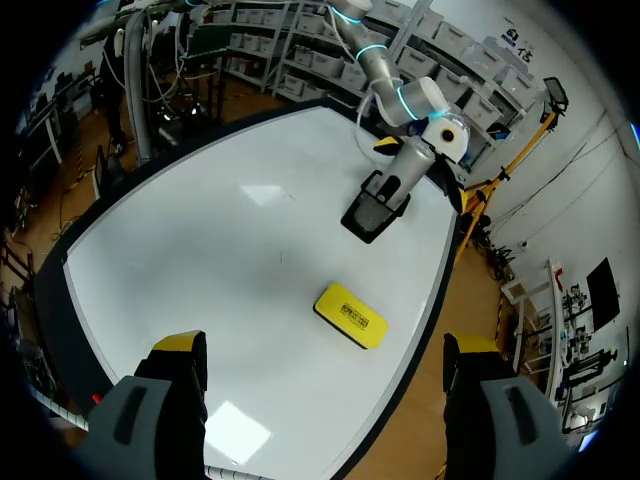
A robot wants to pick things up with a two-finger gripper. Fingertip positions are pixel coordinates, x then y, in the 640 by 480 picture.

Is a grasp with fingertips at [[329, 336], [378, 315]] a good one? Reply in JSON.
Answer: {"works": true}

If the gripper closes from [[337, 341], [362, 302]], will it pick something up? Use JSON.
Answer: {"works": true}

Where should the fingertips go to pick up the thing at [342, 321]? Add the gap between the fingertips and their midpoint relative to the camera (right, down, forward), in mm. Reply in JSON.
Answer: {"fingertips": [[337, 345], [367, 302]], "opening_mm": 85, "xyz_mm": [42, 116, 295]}

